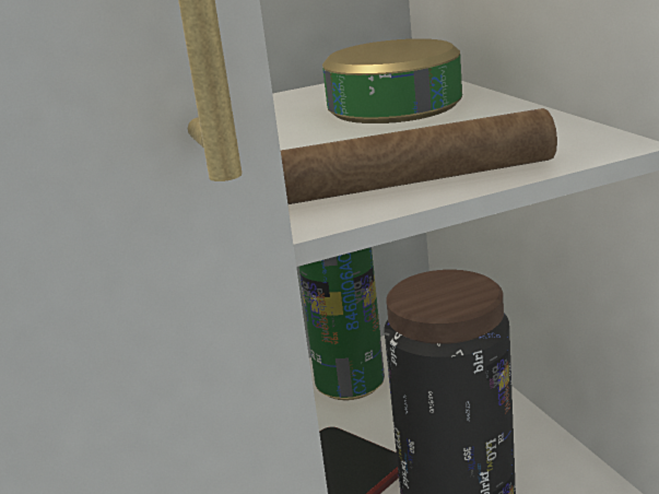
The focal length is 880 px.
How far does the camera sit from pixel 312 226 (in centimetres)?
37.5

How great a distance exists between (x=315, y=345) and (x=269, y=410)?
273 millimetres

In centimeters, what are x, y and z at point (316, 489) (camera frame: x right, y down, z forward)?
(-0.6, 10.6, 38.4)

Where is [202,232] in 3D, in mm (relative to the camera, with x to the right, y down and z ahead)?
(-47, -5, 326)

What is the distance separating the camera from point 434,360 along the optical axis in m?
0.45

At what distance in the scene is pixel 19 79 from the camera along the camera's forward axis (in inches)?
11.22

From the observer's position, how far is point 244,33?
1.009ft

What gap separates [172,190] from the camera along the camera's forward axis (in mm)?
316

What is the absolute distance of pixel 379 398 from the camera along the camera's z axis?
0.64 metres

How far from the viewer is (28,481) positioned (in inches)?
13.06

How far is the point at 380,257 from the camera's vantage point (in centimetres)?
70.3

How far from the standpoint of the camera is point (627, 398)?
0.51 m

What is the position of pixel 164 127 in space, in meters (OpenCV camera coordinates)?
(-0.058, -0.042, 0.308)
